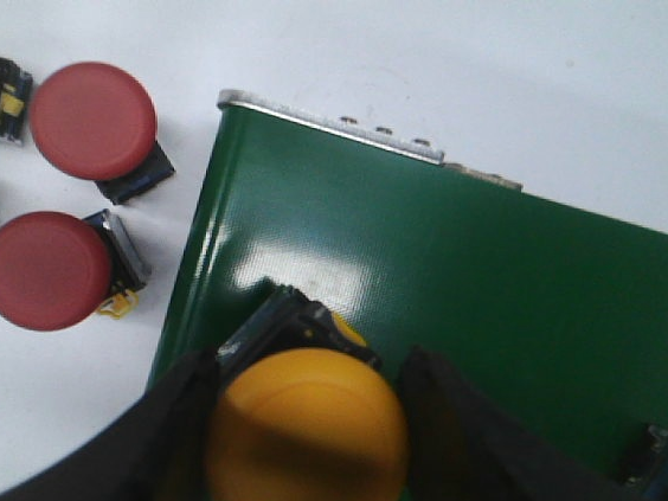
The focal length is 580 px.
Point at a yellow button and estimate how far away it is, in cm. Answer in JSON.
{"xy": [307, 455], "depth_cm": 11.0}
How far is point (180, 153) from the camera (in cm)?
26.0
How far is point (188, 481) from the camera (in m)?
0.103
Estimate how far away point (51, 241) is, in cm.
18.1
